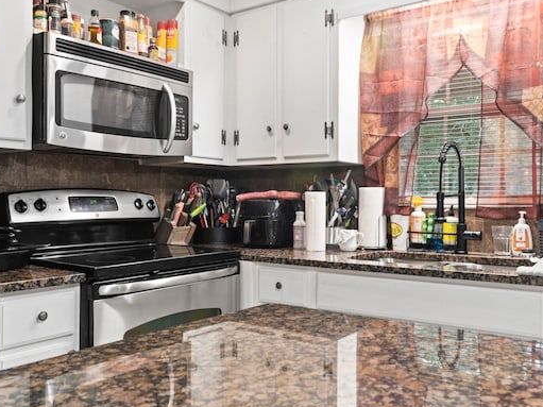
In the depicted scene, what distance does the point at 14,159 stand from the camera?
2519mm

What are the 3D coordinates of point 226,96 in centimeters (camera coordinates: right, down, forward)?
(-26, -63, 316)

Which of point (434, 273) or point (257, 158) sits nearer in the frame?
point (434, 273)

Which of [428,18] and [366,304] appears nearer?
[366,304]

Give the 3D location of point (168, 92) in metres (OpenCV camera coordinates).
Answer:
(-0.51, -0.55, 2.66)

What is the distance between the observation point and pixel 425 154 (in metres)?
2.84

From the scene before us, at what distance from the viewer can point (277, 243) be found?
2.83 metres

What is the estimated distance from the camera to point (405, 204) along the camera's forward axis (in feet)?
9.33

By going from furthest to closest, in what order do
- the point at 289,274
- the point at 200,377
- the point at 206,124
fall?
the point at 206,124 → the point at 289,274 → the point at 200,377

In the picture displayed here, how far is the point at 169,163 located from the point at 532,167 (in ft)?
6.08

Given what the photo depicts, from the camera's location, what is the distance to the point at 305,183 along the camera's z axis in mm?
3239

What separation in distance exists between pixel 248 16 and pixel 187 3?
1.22ft

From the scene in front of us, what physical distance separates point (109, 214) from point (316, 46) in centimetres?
138

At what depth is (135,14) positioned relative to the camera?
9.13 ft

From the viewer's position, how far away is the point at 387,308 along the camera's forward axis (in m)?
2.16

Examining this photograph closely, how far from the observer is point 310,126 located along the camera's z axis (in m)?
2.85

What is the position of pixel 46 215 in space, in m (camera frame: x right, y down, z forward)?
(-1.03, 0.05, 2.49)

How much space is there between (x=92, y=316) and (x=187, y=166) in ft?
4.50

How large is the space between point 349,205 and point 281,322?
72.2 inches

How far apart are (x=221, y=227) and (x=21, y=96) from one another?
1232mm

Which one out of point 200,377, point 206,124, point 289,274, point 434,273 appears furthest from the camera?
point 206,124

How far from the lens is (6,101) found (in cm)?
212

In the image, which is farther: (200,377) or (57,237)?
(57,237)
